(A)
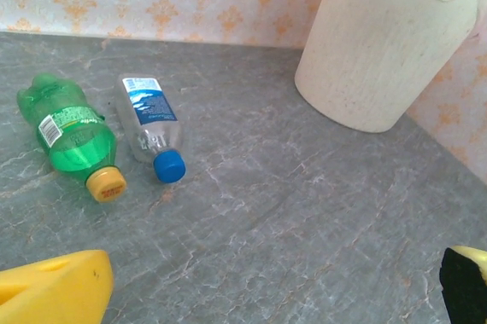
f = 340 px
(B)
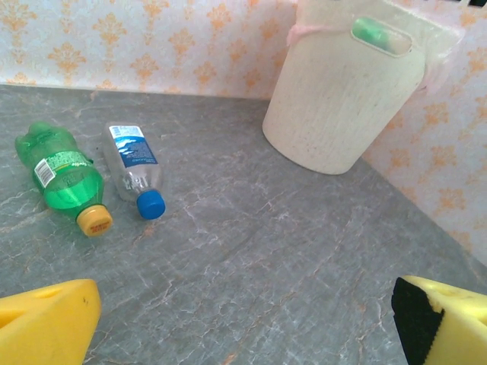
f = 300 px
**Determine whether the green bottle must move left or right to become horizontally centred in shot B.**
right

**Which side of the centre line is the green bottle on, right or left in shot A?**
left

